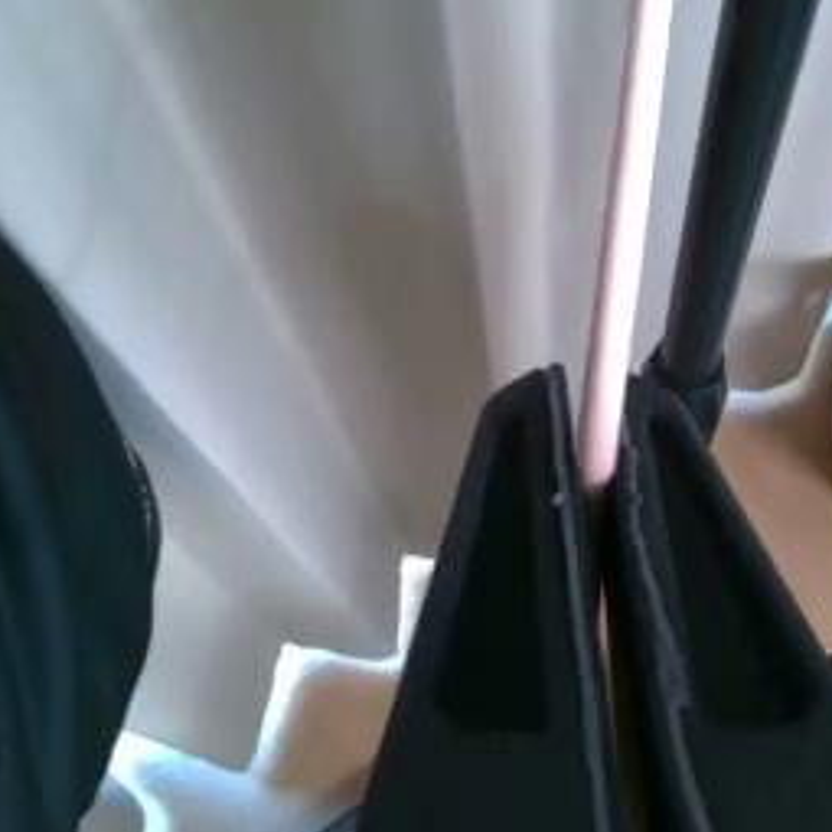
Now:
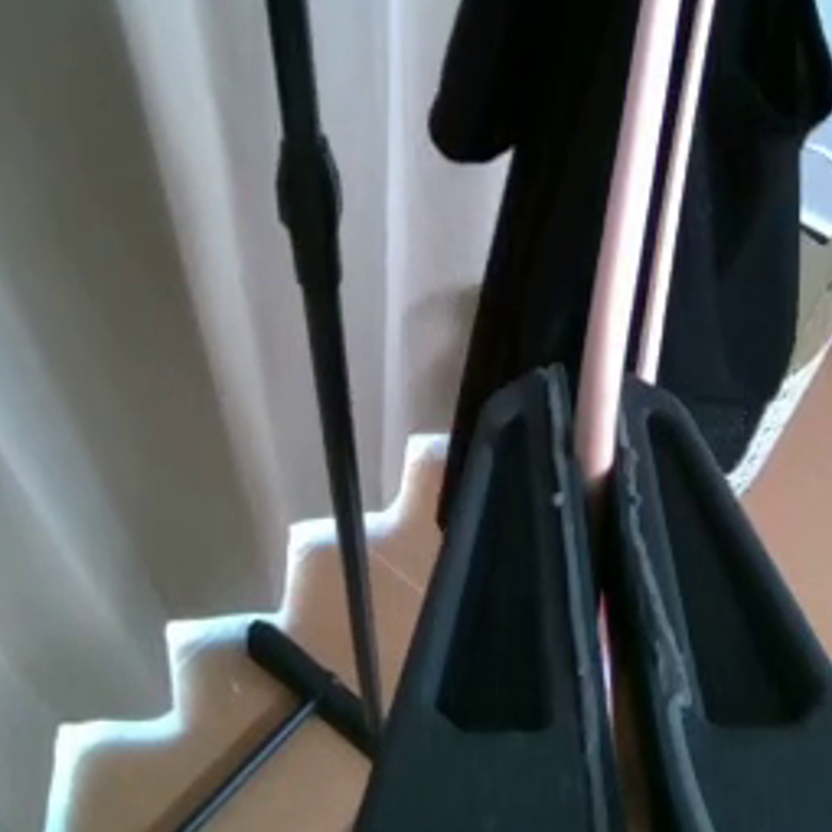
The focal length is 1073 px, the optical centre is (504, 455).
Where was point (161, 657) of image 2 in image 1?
[390, 594]
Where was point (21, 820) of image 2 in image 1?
[232, 747]
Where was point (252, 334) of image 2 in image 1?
[542, 302]
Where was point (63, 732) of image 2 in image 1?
[286, 651]
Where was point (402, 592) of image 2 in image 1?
hidden
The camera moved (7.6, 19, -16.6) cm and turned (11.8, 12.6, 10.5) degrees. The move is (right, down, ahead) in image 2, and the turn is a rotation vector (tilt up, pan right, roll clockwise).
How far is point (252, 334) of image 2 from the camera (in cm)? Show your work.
Same point in image 1: (542, 302)
Lens distortion: small
Corrected for the turn = (542, 302) rotated by (-11.8, -12.6, -10.5) degrees = (296, 541)
Disparity in y = 541 - 334 = 207 px
Pixels from centre = 541 - 455 = 86 px
Depth = (focal length × move down - pixels from centre × move ahead) / disparity = (1073 × 19 - 86 × (-16.6)) / 207 = (20387 - (-1427.6)) / 207 = 21814.6 / 207 = 105.4 cm
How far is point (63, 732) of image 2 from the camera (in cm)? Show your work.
Same point in image 1: (286, 651)
Lens distortion: small
Corrected for the turn = (286, 651) rotated by (-11.8, -12.6, -10.5) degrees = (69, 982)
Disparity in y = 982 - 732 = 250 px
Pixels from centre = 982 - 455 = 527 px
Depth = (focal length × move down - pixels from centre × move ahead) / disparity = (1073 × 19 - 527 × (-16.6)) / 250 = (20387 - (-8748.2)) / 250 = 29135.2 / 250 = 116.5 cm
